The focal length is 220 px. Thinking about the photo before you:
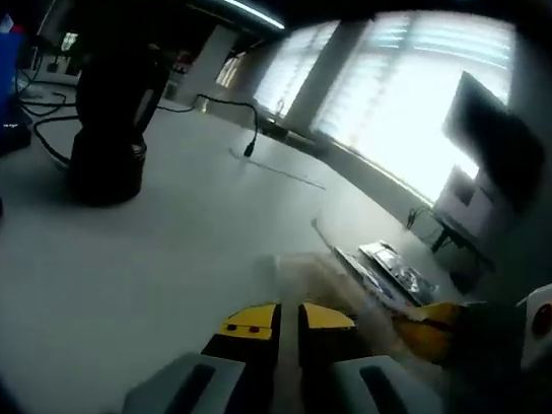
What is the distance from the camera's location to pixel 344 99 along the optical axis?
73.76 inches

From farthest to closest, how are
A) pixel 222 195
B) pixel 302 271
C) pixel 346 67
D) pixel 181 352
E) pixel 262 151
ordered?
pixel 346 67 > pixel 262 151 > pixel 222 195 > pixel 302 271 > pixel 181 352

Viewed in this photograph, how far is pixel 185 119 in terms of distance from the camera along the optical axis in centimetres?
68.2

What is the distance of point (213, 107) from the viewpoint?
1.006 metres

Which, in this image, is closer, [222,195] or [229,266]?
[229,266]

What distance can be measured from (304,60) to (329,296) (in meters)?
3.311

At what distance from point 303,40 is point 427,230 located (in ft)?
11.223

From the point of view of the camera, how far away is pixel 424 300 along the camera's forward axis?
25.0cm

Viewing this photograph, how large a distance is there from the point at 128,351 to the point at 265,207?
0.860 ft

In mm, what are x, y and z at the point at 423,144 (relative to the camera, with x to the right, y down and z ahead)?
(1009, -437, 1180)

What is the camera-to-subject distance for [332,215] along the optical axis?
1.397 ft

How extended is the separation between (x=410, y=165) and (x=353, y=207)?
1.009m

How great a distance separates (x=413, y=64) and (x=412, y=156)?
0.887 m

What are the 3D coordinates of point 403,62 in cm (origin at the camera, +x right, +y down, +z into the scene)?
(110.3, -128.5, 132.3)

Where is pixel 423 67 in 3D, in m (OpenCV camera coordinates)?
(1.185, -1.149, 1.158)

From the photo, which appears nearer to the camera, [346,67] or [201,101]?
[201,101]

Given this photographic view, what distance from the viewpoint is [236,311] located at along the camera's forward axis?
13.2 centimetres

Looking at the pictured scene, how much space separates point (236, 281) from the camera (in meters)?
0.159

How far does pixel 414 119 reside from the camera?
1249 millimetres

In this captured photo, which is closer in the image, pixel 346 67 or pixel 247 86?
pixel 346 67

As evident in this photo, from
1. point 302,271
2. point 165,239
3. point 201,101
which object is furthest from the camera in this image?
point 201,101

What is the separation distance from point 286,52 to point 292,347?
4.138 metres

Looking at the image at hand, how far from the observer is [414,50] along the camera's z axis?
1.216m
